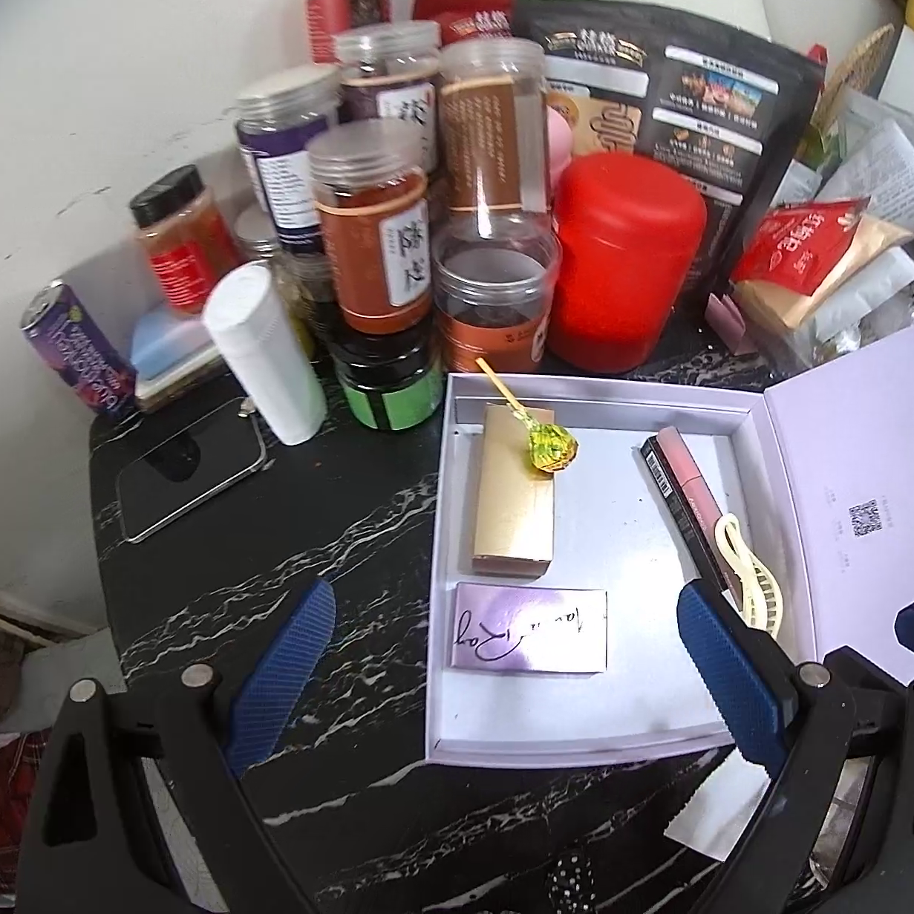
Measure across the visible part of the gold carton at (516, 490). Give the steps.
True size ≈ 4.4 cm
Edge pixels: (477, 488), (553, 493)
Size in the image = √((553 - 477)² + (493 - 488)²) = 76 px
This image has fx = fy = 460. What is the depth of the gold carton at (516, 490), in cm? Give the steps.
Depth = focal length · true size / size in the image = 460 · 4.4 / 76 = 26.6 cm
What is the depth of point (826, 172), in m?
0.374
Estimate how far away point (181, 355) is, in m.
0.297
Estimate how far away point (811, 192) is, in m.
0.397
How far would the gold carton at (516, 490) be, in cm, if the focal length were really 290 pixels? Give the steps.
Depth = focal length · true size / size in the image = 290 · 4.4 / 76 = 16.8 cm
